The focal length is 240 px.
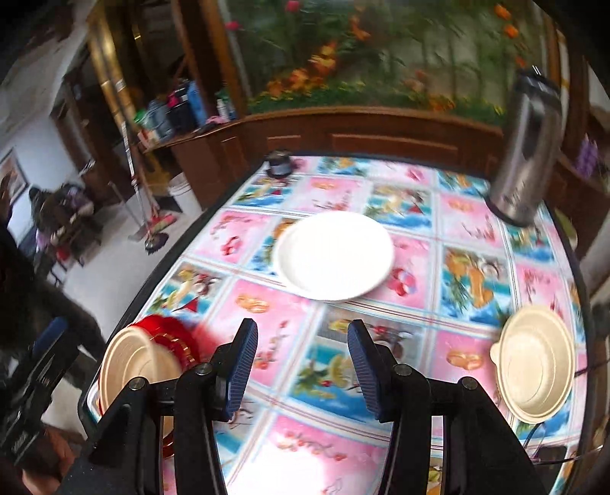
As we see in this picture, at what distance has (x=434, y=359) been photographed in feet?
0.728

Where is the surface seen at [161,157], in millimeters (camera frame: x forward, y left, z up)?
(1650, 1232, 931)

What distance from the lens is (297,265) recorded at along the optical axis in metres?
0.317

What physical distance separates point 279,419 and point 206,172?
1.618 metres

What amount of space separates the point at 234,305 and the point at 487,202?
51.6 cm

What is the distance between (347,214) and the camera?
337 mm

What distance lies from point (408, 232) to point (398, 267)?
0.260 ft

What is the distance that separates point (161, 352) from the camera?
21.9 cm

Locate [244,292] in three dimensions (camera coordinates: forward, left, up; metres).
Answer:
(0.337, 0.083, -0.044)

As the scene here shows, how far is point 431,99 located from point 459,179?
2.492 feet

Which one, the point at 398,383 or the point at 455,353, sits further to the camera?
the point at 455,353

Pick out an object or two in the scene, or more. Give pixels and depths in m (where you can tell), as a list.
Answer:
- small dark jar [280,164]: 0.510 m
- steel flask [526,160]
- white plate [334,255]: 0.346 m

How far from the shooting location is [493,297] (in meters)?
0.246

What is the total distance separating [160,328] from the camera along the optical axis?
274 mm

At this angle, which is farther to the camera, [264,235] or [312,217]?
[264,235]

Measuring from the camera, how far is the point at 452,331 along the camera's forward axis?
0.236 meters

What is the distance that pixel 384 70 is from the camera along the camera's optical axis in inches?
31.73

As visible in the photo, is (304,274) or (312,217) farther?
(312,217)
